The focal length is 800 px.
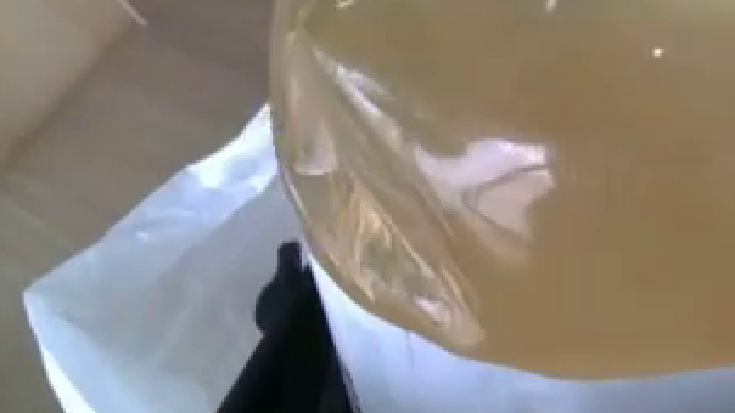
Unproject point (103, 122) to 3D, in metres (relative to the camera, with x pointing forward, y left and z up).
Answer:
(0.786, 0.234, 0.074)

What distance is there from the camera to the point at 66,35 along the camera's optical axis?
74.7 cm

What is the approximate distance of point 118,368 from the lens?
0.428 m

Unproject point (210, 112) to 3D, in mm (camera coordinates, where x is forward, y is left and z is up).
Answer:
(713, 128, 77)

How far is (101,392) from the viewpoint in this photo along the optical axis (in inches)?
16.12

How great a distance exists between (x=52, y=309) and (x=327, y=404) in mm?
375

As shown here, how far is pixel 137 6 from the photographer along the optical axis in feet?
2.520

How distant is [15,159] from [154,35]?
0.530 ft

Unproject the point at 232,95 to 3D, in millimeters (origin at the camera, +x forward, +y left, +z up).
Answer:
(713, 110, 91)

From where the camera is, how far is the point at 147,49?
2.585 ft

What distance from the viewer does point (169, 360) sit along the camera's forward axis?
450mm

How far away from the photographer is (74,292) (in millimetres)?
441

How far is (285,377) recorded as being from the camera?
93mm

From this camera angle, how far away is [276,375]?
3.65 inches
